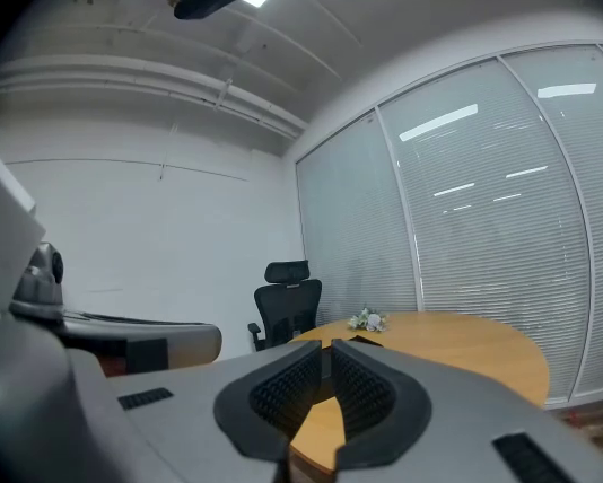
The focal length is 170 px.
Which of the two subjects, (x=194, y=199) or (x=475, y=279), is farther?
(x=194, y=199)

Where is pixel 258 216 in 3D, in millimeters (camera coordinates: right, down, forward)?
(-462, -271, 1814)

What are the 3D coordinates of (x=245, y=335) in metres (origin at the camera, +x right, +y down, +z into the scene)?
(-0.535, 0.852, 1.419)

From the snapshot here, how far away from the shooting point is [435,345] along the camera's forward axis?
0.42m

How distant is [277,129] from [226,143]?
1.947 ft

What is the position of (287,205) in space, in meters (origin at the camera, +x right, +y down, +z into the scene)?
(-0.170, -0.422, 2.027)

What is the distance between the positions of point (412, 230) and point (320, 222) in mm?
863

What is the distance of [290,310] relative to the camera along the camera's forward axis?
120.5 centimetres

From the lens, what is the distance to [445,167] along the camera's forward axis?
80.1 centimetres

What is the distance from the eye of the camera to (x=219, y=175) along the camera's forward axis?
65.85 inches

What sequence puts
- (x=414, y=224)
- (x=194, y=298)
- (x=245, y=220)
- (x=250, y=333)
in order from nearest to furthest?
(x=414, y=224), (x=194, y=298), (x=250, y=333), (x=245, y=220)

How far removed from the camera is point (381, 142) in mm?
1168

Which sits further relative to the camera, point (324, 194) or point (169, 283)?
point (324, 194)

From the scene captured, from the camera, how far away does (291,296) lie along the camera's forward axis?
3.892ft

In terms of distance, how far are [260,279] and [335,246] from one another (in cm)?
80.0

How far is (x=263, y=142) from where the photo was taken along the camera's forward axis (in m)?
2.13

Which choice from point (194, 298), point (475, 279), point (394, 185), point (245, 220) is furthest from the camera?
point (245, 220)

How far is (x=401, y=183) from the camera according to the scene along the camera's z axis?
1029 millimetres

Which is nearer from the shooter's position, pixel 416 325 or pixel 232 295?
pixel 416 325

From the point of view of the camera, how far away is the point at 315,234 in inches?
65.66

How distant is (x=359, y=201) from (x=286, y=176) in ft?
3.75

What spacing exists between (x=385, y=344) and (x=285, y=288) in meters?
0.77

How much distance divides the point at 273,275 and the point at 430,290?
1.04 metres
